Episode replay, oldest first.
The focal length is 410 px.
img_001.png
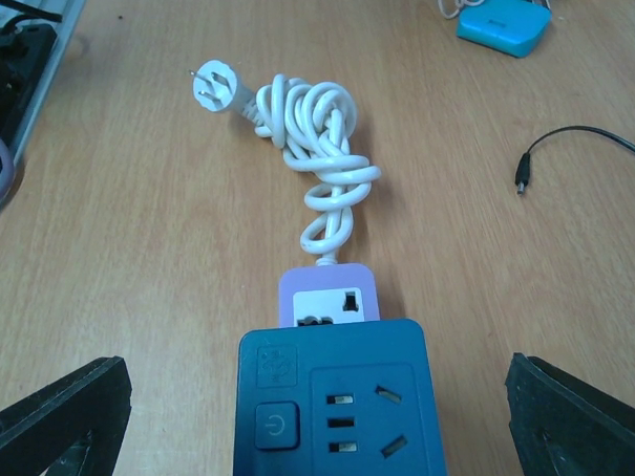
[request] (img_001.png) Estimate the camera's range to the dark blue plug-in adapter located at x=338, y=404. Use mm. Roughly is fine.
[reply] It's 120 mm away.
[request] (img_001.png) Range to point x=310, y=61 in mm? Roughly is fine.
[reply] Point x=310, y=61 sits about 350 mm away.
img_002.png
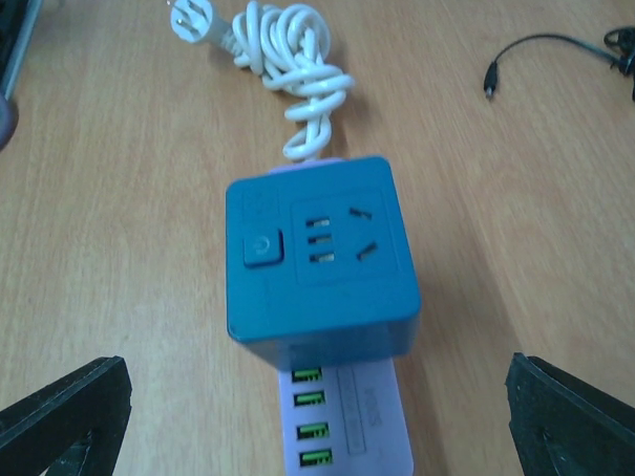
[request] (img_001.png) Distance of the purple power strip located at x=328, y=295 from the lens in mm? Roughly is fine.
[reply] Roughly 205 mm from the viewpoint.
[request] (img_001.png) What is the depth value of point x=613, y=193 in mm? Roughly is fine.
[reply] Approximately 261 mm.
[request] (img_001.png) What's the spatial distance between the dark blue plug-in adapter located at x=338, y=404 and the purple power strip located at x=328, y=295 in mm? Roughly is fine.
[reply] roughly 87 mm
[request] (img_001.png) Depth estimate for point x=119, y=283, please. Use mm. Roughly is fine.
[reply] Approximately 250 mm.
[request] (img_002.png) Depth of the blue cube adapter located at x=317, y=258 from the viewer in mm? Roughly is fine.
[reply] Maybe 132 mm.
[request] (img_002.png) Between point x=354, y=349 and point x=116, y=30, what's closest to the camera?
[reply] Point x=354, y=349 is closest.
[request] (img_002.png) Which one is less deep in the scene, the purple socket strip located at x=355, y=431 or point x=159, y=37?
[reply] The purple socket strip located at x=355, y=431, it seems.
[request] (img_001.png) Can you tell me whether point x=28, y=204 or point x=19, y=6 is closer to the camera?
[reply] Point x=28, y=204 is closest.
